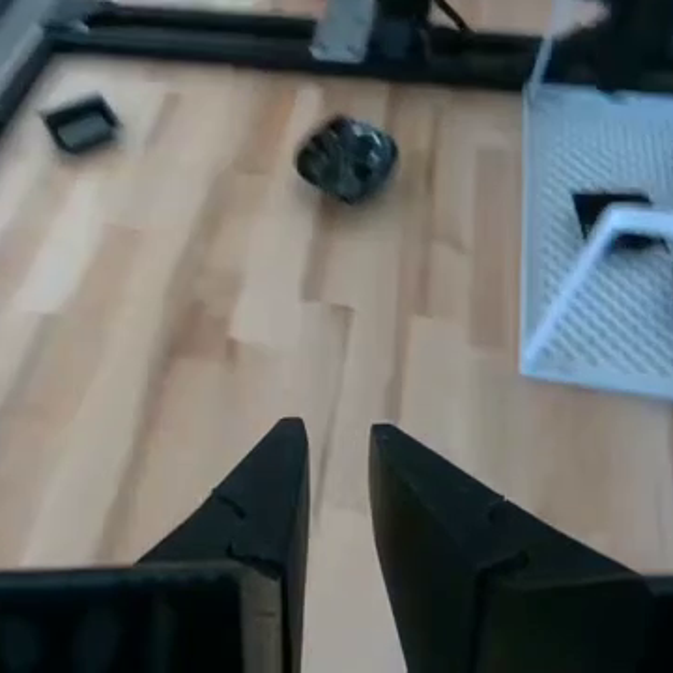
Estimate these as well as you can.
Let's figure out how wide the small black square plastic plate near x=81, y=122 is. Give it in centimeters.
about 5.9 cm

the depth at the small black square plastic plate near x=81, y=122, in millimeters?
about 573 mm

